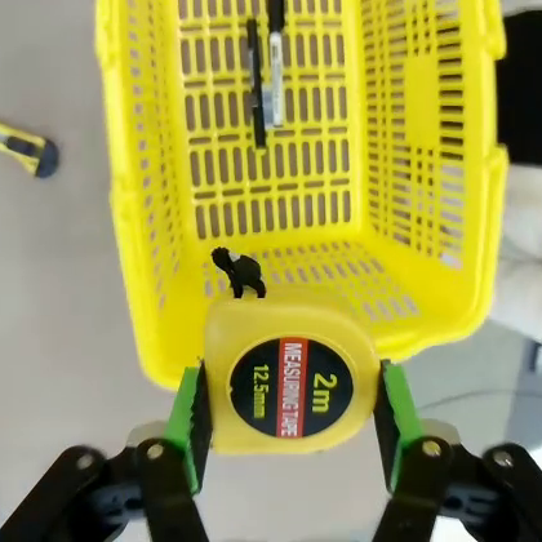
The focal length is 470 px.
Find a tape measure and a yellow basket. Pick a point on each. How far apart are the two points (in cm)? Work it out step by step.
Tape measure: at (292, 361), depth ≈ 12.7 cm
Yellow basket: at (369, 199), depth ≈ 46.9 cm
Gap in the image plane ≈ 11.2 cm
Depth gap = 46.9 - 12.7 = 34.2 cm
Straight-line distance = √(gap in the image plane² + depth gap²) = √(11.2² + 34.2²) = 36.0 cm
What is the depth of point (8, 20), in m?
0.362
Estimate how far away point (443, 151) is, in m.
0.348
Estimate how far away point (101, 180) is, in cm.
42.8
